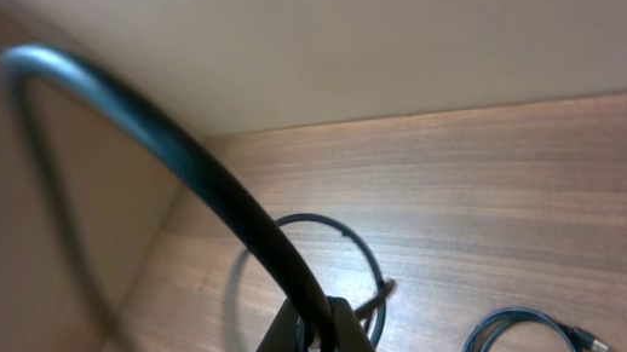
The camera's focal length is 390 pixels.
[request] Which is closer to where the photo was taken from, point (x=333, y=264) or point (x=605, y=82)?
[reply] Comparing how far point (x=333, y=264) and point (x=605, y=82) are from the camera, the nearer is point (x=605, y=82).
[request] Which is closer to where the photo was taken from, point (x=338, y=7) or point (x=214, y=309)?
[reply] Comparing how far point (x=338, y=7) and point (x=214, y=309) are from the camera, the nearer is point (x=338, y=7).
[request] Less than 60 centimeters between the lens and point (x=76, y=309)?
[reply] no
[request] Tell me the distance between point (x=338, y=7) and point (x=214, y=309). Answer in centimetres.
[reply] As the crow flies, point (x=338, y=7) to point (x=214, y=309) is 55.5 centimeters.
